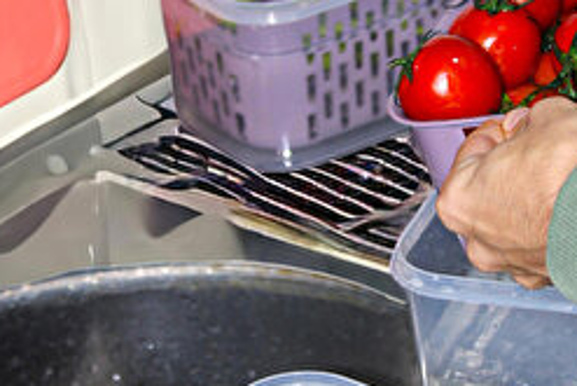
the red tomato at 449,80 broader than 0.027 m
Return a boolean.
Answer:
True
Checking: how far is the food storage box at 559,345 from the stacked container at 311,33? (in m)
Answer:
0.33
